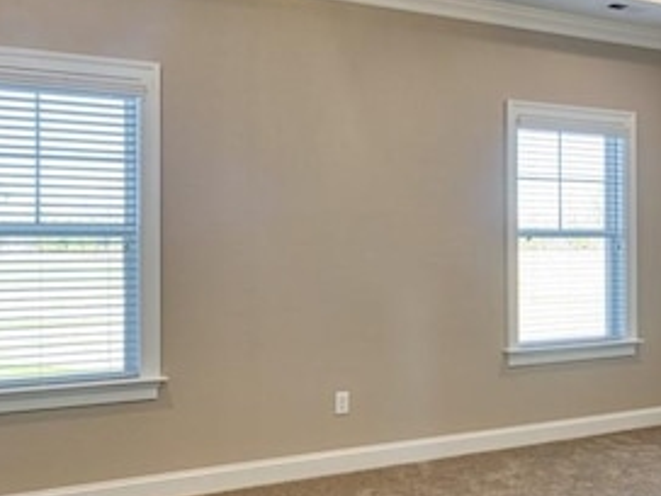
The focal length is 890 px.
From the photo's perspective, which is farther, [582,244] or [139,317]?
[582,244]

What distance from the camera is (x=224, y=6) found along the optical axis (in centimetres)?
459

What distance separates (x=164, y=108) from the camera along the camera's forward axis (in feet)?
14.6

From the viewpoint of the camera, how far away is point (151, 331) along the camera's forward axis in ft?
14.5

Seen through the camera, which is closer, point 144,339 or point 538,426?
point 144,339

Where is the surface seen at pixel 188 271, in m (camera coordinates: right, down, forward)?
(-0.69, 0.11, 4.50)

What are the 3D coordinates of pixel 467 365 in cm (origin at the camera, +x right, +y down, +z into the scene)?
(81, 69, 518)

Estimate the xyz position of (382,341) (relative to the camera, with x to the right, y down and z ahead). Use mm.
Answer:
(299, 521, 4967)

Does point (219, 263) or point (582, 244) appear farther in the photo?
point (582, 244)

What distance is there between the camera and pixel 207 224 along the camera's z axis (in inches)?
179

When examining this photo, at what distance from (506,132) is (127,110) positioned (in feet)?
7.24

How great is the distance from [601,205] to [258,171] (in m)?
2.37

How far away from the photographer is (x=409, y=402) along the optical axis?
16.5 feet

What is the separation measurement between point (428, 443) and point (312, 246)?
132 cm

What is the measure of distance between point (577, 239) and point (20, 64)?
336cm

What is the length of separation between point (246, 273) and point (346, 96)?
3.63 ft

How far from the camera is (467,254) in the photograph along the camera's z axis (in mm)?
5186

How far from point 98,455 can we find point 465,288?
218 centimetres

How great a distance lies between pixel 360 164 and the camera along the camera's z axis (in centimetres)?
490

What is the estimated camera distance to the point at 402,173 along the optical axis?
16.4 ft

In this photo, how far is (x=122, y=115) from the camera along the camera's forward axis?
439 cm
